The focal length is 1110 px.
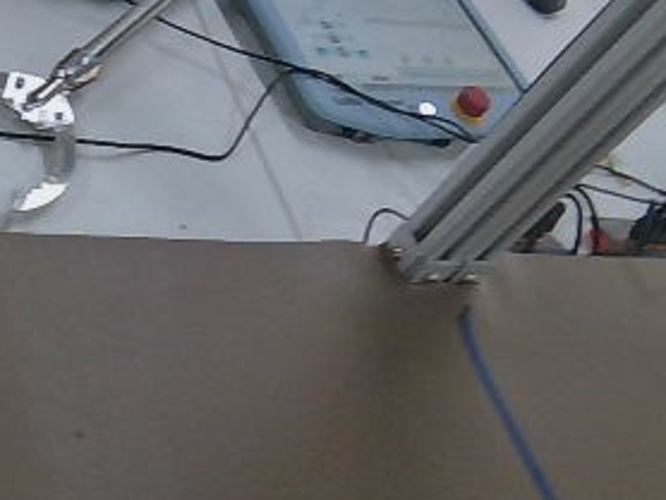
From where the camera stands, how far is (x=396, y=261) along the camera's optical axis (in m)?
0.607

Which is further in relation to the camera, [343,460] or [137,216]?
[137,216]

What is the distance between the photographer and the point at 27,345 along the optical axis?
484 millimetres

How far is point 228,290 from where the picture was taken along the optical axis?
54.8cm

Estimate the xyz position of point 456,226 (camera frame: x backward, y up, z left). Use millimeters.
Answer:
(-587, 12, -63)

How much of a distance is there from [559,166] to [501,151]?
0.028 m

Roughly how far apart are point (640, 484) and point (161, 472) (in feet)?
0.804

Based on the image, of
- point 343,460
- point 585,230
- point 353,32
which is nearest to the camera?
point 343,460

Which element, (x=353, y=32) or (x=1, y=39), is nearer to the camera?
(x=1, y=39)

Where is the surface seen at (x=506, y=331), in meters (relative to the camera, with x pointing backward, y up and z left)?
(-0.605, -0.043, -0.090)

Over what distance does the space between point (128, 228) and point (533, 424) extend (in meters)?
0.274

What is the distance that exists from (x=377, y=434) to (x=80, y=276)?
0.158 m

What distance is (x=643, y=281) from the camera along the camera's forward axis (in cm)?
67.7

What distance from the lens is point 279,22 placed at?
87.2 cm

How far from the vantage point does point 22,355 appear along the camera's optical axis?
47.9 centimetres

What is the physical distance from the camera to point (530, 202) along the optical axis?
1.875 ft

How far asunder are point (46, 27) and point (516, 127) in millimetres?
370

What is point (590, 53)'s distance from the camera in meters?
0.542

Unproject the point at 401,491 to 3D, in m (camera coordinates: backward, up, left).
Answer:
(-0.513, -0.110, -0.030)

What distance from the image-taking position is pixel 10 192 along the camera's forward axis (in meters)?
0.660

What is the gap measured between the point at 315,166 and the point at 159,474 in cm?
37.6

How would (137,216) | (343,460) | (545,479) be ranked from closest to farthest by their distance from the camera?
(343,460)
(545,479)
(137,216)

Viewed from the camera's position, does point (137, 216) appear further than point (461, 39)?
No
